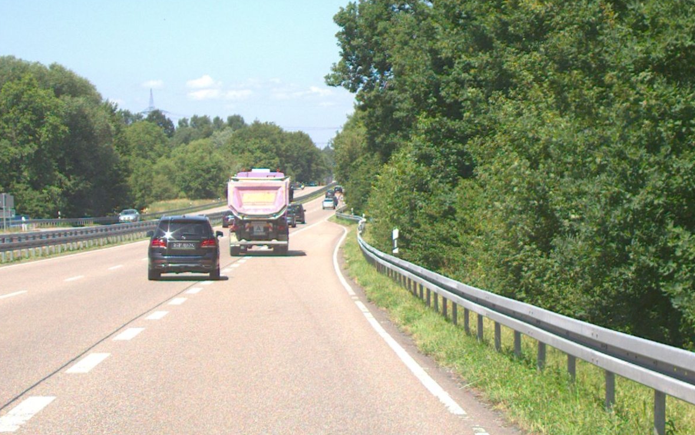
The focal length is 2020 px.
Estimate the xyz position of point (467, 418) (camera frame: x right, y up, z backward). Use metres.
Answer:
(0.97, -1.61, -16.30)

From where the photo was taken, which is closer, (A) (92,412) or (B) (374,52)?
(A) (92,412)

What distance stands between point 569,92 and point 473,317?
14.4 feet

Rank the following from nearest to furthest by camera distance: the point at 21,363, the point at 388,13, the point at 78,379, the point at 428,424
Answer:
1. the point at 428,424
2. the point at 78,379
3. the point at 21,363
4. the point at 388,13

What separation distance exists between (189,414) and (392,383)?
3.68 metres

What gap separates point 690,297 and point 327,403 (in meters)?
5.65

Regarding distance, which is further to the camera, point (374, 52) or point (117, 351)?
point (374, 52)

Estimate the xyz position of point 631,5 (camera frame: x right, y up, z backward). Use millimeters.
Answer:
(3285, 2443, -23535)

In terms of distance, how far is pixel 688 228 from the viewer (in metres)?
21.8

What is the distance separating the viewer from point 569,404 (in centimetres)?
1570

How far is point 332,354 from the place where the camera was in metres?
24.0

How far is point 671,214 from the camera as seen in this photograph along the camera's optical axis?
2204cm

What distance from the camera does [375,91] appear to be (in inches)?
3080

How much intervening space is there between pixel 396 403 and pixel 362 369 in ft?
12.7

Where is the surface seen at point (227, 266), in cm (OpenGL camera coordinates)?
(-317, -127, -5317)

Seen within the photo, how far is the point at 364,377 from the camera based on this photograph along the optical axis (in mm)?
20443

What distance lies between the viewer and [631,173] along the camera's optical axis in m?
21.8

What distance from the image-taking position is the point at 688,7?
21706mm

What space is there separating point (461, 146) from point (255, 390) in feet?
115

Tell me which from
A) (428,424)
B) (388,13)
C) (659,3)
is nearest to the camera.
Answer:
(428,424)

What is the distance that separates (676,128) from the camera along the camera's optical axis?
25119 mm

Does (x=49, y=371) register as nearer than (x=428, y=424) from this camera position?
No

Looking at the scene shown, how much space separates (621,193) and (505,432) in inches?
273
